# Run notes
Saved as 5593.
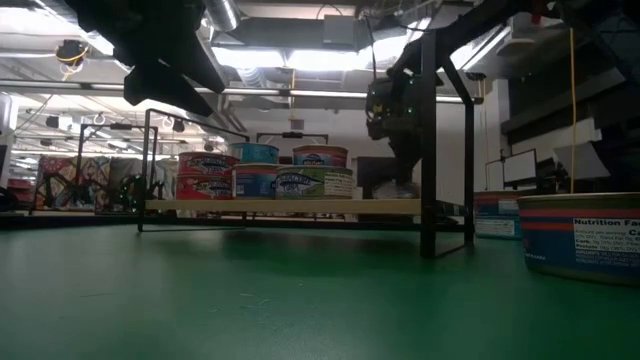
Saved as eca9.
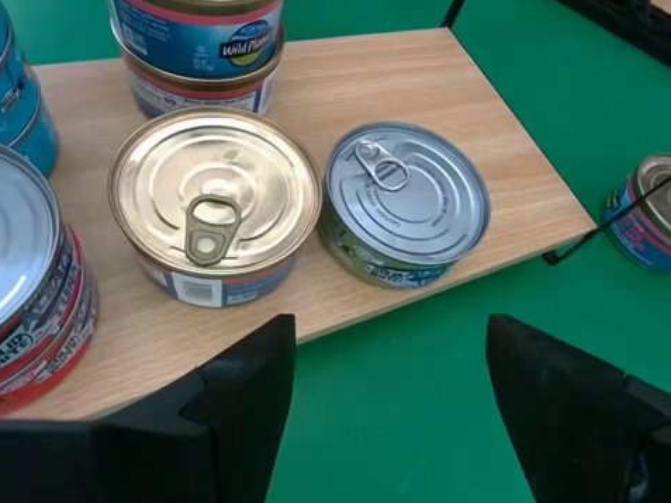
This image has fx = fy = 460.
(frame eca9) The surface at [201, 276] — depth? 17cm or so.
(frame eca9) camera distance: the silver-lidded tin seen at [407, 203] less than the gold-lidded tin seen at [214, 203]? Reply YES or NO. NO
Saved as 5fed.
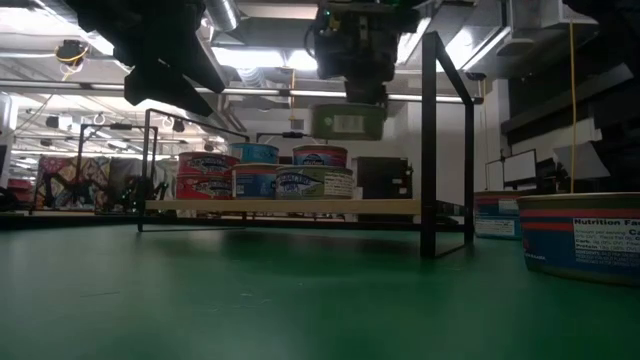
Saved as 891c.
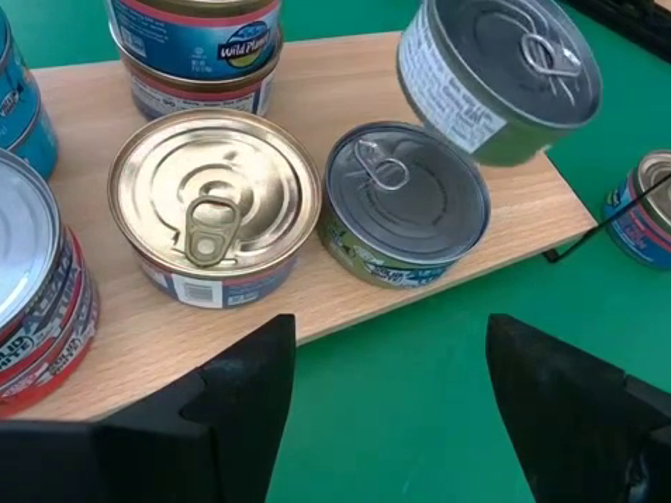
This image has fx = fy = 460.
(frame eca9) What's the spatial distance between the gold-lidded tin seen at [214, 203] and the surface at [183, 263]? Estimated: 3cm.
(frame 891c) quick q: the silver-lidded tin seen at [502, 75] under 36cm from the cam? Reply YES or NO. YES
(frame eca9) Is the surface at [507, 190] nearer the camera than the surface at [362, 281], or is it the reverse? The surface at [362, 281] is the nearer one.
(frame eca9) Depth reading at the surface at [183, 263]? It's roughly 17cm from the lens.
